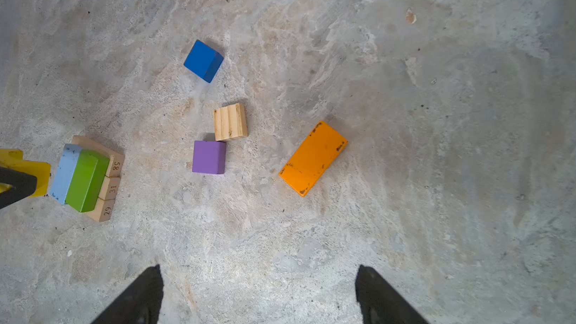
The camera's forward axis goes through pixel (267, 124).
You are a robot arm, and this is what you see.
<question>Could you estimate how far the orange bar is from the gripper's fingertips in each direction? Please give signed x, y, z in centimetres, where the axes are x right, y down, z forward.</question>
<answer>(5.8, -5.2, 10.5)</answer>
